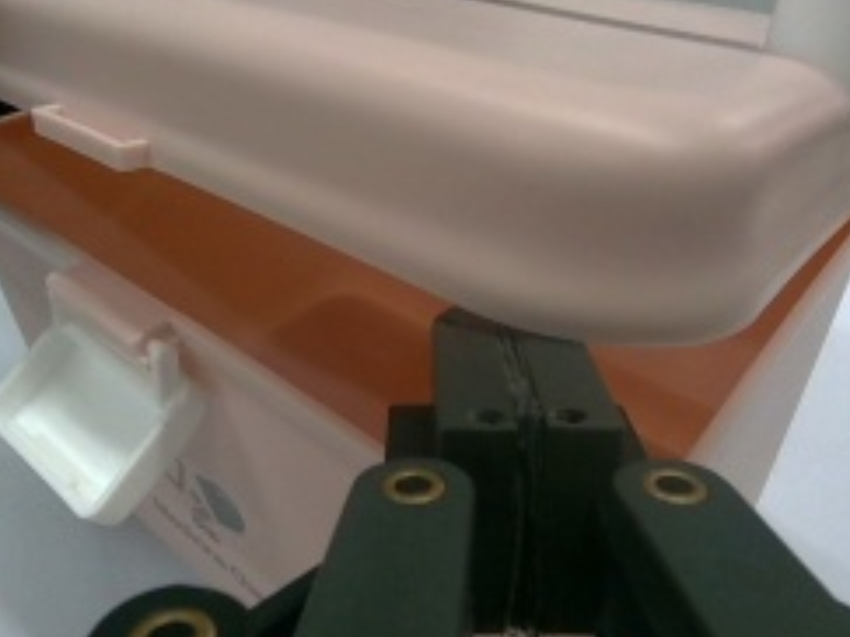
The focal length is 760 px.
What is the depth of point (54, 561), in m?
0.252
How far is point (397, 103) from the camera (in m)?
0.080
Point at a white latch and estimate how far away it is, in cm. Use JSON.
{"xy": [96, 404], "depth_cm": 15.6}
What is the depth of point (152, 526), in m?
0.251
